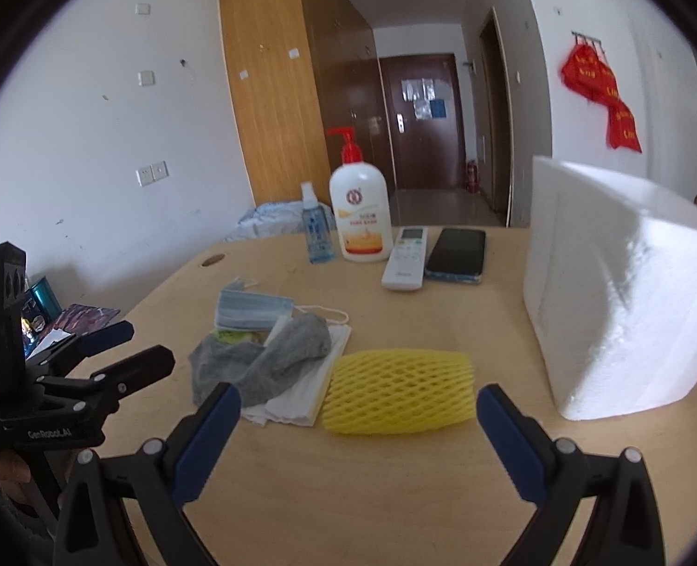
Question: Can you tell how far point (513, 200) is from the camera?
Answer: The distance between the lens and point (513, 200) is 1929 mm.

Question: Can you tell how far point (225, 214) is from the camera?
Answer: The distance between the lens and point (225, 214) is 1583 mm.

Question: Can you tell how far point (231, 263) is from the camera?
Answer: The distance between the lens and point (231, 263) is 536 mm.

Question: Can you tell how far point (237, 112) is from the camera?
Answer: The distance between the lens and point (237, 112) is 1522 mm.

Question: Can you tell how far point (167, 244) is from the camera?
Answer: The distance between the lens and point (167, 244) is 1183 mm.

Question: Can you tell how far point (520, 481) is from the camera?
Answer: The distance between the lens and point (520, 481) is 58 mm.

